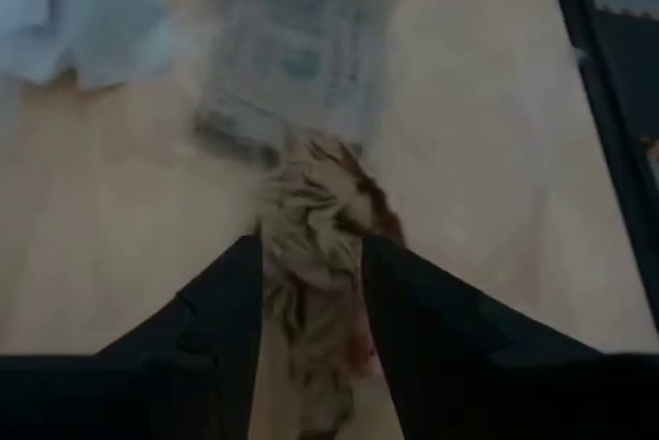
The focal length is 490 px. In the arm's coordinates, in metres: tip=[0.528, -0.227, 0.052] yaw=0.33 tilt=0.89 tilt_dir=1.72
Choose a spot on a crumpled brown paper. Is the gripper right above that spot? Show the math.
Crumpled brown paper: pixel (314, 221)
Going straight down, the gripper lands at: (293, 287)
Error right in the picture ≈ 0.005 m
Error up in the picture ≈ 0.018 m
Picture right, in the arm's axes = (cos(yaw), sin(yaw)) = (cos(0.33), sin(0.33)) = (0.946, 0.324)
Picture up, in the arm's axes = (-sin(yaw), cos(yaw)) = (-0.324, 0.946)
Move = error right × picture right + error up × picture up = 0.005 × (0.946, 0.324) + 0.018 × (-0.324, 0.946) = (-0.001, 0.019) m
New position = tip + move = (0.528, -0.227) + (-0.001, 0.019) = (0.527, -0.208) m
Length of the move = √((-0.001)² + 0.019²) = 0.019 m
Lined up (within 0.02 m)? 0.019 < 0.02, so yes
